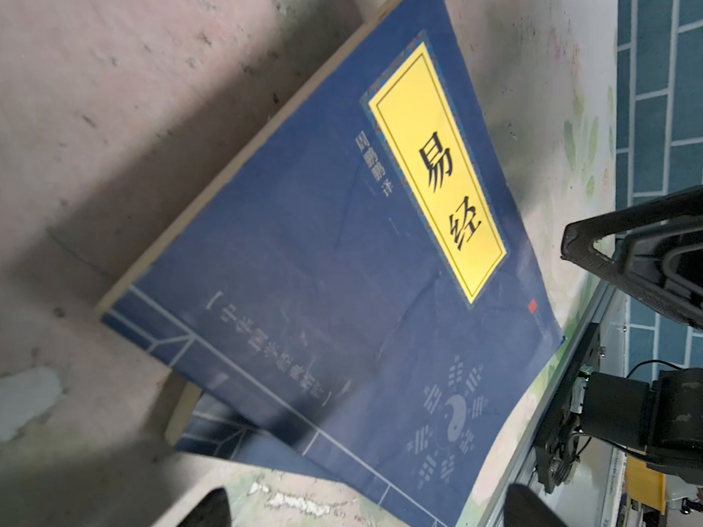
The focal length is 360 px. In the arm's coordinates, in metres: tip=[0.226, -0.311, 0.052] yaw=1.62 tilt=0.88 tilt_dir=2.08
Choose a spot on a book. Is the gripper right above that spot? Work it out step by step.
Book: at (338, 293)
Spot straight below the gripper: (314, 473)
Error right in the picture ≈ 0.009 m
Error up in the picture ≈ 0.049 m
Picture right, in the arm's axes = (cos(yaw), sin(yaw)) = (cos(1.62), sin(1.62)) = (-0.049, 0.999)
Picture up, in the arm's axes = (-sin(yaw), cos(yaw)) = (-0.999, -0.049)
Move = error right × picture right + error up × picture up = 0.009 × (-0.049, 0.999) + 0.049 × (-0.999, -0.049) = (-0.049, 0.007) m
New position = tip + move = (0.226, -0.311) + (-0.049, 0.007) = (0.177, -0.304) m
Distance to move = √((-0.049)² + 0.007²) = 0.049 m
Lined up (within 0.02 m)? 0.049 ≥ 0.02, so no
